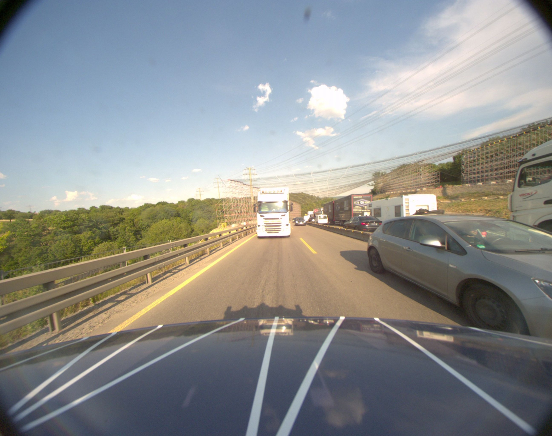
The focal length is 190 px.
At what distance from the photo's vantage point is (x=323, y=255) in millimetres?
8045

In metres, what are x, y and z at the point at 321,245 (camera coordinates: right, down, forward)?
(2.41, 1.42, 10.61)

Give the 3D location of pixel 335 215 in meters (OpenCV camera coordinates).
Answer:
(9.24, -0.80, 30.81)

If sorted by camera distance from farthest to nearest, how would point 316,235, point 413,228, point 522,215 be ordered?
1. point 316,235
2. point 522,215
3. point 413,228

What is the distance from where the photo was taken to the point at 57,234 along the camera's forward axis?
235ft

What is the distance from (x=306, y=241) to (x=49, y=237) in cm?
10122

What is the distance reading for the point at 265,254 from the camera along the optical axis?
28.4 ft

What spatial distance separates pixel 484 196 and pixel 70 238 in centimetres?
15366

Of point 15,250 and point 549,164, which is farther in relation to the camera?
point 15,250

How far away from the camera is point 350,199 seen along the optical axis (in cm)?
2346

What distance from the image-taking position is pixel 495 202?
208 feet

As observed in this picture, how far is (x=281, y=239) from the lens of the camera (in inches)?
565

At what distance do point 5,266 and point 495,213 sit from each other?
14787 centimetres

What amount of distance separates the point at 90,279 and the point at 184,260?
2711 millimetres

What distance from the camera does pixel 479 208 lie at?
217 ft

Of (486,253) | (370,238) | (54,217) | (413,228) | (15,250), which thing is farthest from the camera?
(54,217)

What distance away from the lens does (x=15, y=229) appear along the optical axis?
6637 centimetres

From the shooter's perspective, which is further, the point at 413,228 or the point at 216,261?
the point at 216,261

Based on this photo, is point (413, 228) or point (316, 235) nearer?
point (413, 228)

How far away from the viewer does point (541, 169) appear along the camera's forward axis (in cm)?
680

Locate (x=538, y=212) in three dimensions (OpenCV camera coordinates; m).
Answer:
(8.35, -0.24, 6.18)

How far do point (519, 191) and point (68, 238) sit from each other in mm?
108664

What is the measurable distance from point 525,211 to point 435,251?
6318 millimetres
